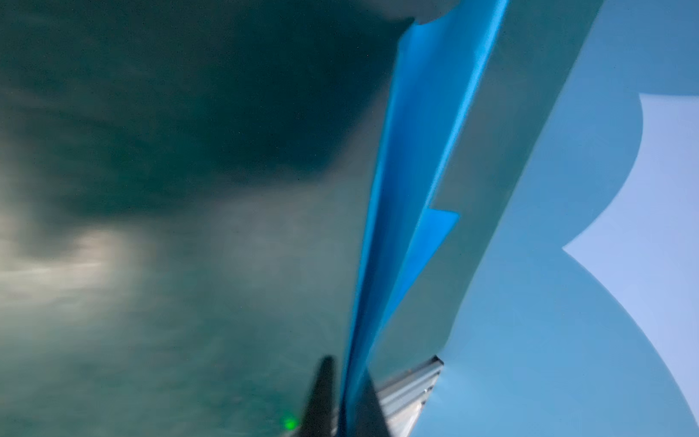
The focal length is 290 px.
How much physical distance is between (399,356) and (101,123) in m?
0.365

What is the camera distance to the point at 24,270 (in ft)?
0.294

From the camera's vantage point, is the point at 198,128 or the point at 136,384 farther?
the point at 136,384

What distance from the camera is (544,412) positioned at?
1.404ft

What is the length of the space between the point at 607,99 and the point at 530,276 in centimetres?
23.9

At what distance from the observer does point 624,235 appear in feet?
1.243

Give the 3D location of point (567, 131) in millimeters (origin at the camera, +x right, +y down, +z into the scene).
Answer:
(296, -112, 403)

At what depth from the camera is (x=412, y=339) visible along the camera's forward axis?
1.238 ft

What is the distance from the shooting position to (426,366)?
0.472 meters

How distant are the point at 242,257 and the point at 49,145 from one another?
0.084m

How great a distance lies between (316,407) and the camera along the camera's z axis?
7.1 centimetres

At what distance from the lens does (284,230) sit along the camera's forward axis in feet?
0.523

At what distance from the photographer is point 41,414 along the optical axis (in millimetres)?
111

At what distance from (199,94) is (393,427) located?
523mm

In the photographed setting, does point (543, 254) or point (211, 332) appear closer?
point (211, 332)

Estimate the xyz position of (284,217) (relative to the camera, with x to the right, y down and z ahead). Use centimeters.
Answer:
(-3.5, -0.1, 15.5)
